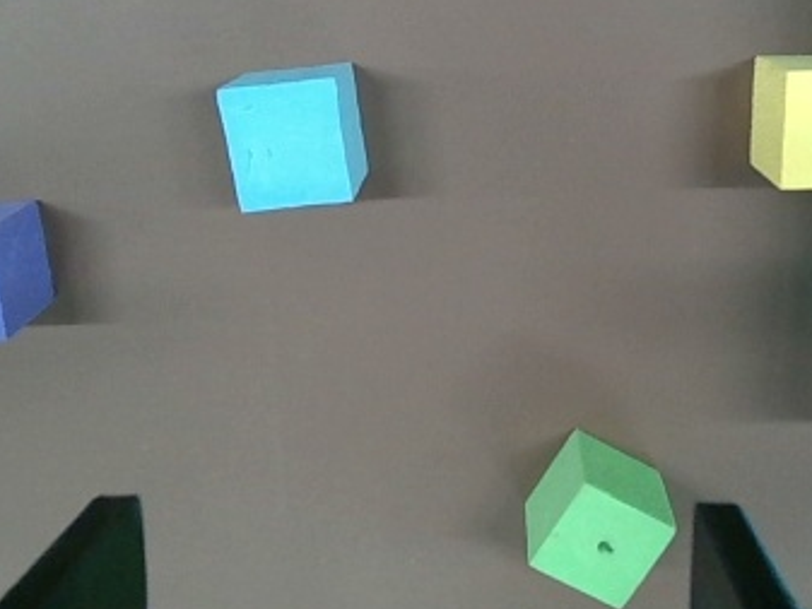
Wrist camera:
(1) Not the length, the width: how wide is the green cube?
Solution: Approx. 3.2 inches
